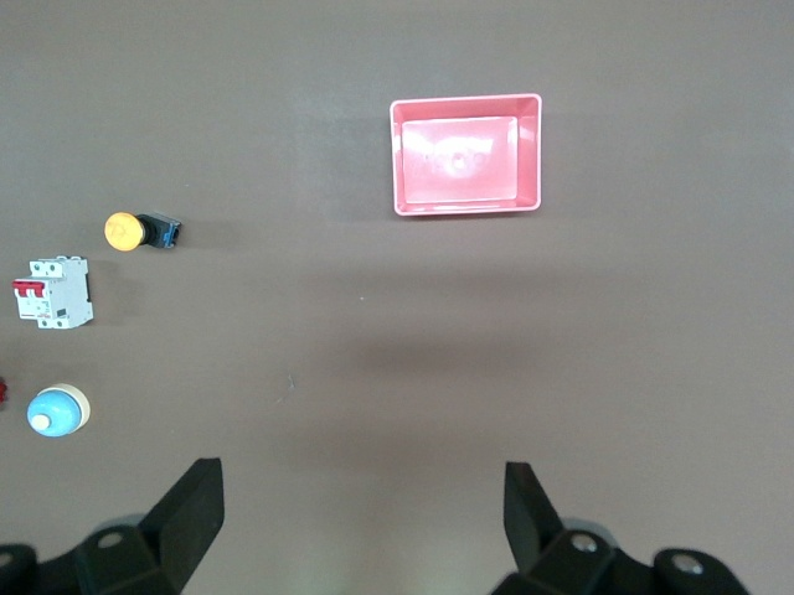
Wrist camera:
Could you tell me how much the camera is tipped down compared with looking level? ~78 degrees
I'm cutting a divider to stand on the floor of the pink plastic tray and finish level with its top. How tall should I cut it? ~6.5 cm
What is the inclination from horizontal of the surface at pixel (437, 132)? ~4 degrees
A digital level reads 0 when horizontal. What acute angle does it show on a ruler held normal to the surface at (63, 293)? ~1 degree
